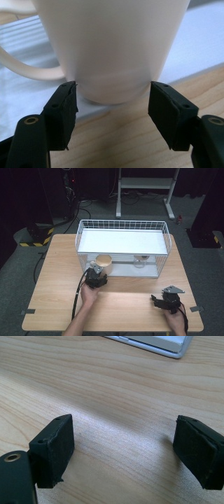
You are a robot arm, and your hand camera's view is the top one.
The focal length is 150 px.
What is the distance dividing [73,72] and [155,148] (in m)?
0.087

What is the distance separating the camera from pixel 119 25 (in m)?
0.074

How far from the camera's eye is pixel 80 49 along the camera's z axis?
85mm

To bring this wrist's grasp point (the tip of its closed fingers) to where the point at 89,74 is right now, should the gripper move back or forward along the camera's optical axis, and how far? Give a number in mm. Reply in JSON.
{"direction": "back", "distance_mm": 24}

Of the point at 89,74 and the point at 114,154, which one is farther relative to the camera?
the point at 114,154

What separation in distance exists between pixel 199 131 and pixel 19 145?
0.229ft

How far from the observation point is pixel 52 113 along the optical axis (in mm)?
66

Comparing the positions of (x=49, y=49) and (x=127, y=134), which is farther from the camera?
(x=49, y=49)

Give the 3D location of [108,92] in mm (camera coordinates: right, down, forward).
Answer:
(-3, 7, 119)

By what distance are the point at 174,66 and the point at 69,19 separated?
0.109 m

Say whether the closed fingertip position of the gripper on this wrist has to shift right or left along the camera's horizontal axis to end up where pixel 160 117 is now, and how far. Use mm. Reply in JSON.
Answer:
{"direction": "right", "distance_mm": 28}

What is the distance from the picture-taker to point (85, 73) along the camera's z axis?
88 mm

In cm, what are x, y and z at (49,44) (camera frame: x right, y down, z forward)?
(-6.9, -4.4, 16.2)

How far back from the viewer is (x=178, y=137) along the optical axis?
0.074 m

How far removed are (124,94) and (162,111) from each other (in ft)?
0.137

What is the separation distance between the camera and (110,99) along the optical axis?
0.416 feet

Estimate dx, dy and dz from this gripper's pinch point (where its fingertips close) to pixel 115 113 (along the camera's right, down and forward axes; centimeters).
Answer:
(0.4, 1.9, 2.4)

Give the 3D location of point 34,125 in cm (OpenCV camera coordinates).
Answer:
(-3.2, 1.7, 5.9)

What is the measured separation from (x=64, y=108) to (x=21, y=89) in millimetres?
89

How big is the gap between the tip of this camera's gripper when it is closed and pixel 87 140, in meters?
0.045

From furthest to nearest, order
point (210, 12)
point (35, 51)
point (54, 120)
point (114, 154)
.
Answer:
point (210, 12), point (35, 51), point (114, 154), point (54, 120)

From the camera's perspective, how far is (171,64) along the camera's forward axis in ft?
0.485

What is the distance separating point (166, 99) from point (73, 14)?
6.1cm

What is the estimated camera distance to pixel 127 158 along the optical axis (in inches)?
4.68

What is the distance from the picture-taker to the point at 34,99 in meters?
0.129

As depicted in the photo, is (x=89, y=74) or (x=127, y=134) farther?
(x=127, y=134)

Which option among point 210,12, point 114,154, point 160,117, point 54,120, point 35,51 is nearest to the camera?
point 54,120
